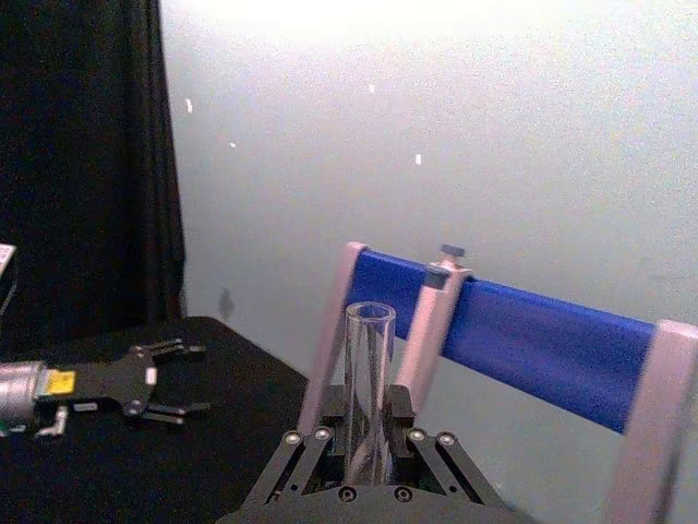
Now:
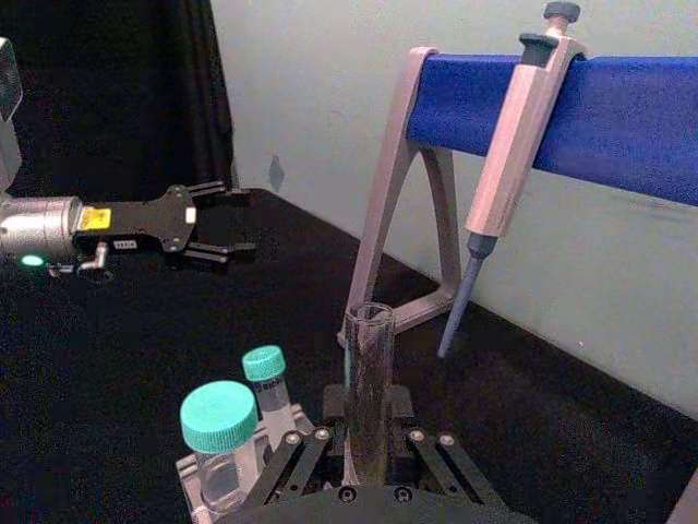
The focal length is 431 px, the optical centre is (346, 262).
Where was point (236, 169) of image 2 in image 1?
[185, 294]
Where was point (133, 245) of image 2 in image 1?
[93, 407]
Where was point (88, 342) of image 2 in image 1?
[24, 503]
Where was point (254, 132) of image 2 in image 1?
[207, 265]
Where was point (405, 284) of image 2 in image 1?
hidden
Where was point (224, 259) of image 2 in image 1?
[180, 420]
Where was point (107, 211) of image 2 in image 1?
[71, 373]
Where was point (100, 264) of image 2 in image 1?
[60, 431]
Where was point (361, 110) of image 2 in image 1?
[307, 263]
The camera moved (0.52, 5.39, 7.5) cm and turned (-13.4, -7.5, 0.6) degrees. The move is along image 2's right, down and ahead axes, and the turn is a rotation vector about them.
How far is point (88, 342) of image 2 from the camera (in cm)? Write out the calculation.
Same point in image 1: (24, 503)
Lens distortion: small
Without the rotation = (24, 503) rotated by (13.4, 7.5, -0.6) degrees = (129, 374)
Parallax in x = 129 − 88 = 41 px
Pixels from centre = 129 − 346 = -217 px
Depth = (focal length × move right − pixels from centre × move ahead) / parallax = (431 × 0.52 − (-217) × 7.5) / 41 = (224.12 − (-1627.5)) / 41 = 1851.62 / 41 = 45.2 cm
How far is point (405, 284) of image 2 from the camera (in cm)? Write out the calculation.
Same point in image 1: hidden, so can't triangulate
Depth ≈ 54.9 cm
